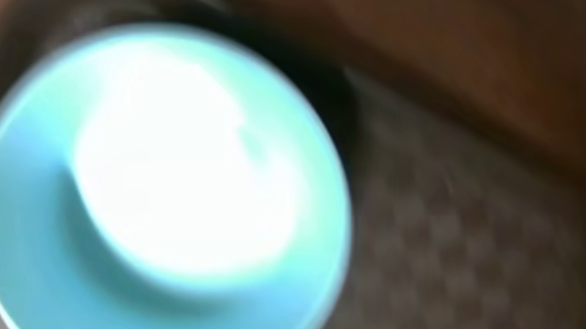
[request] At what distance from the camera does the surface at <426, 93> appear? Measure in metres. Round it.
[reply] 0.22
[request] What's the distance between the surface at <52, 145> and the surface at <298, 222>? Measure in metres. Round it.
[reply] 0.09
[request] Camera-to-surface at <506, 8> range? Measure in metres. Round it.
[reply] 0.22
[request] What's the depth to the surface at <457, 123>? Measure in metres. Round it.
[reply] 0.22
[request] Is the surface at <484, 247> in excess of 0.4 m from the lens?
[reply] nope
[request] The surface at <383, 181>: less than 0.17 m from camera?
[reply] nope
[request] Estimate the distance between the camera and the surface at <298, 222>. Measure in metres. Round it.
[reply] 0.20
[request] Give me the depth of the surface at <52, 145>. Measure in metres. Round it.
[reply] 0.17
